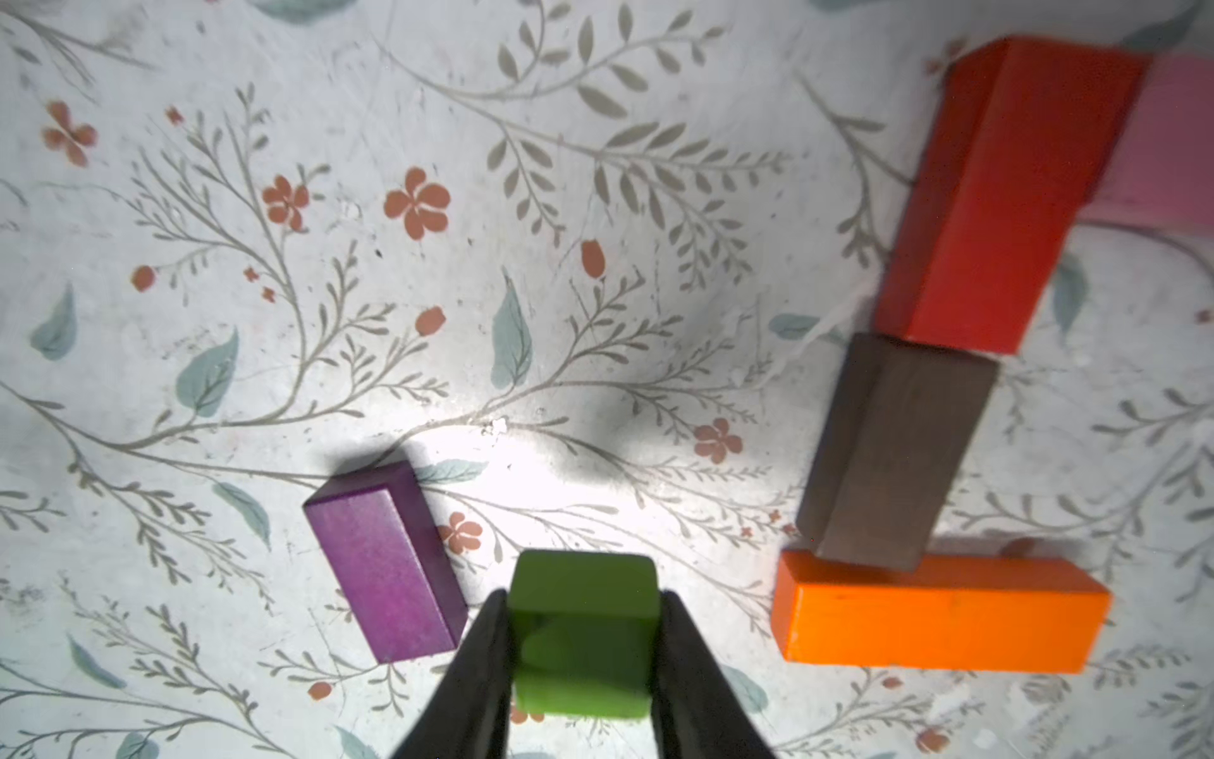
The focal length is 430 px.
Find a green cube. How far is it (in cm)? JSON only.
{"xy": [583, 604], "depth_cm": 8.0}
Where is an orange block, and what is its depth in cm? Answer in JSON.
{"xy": [971, 612], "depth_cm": 12.7}
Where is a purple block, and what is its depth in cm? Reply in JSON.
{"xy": [368, 512], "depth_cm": 12.4}
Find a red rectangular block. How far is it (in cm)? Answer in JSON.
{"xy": [1039, 98], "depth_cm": 9.0}
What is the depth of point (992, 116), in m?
0.091
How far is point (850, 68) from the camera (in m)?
0.101
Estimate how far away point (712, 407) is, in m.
0.126
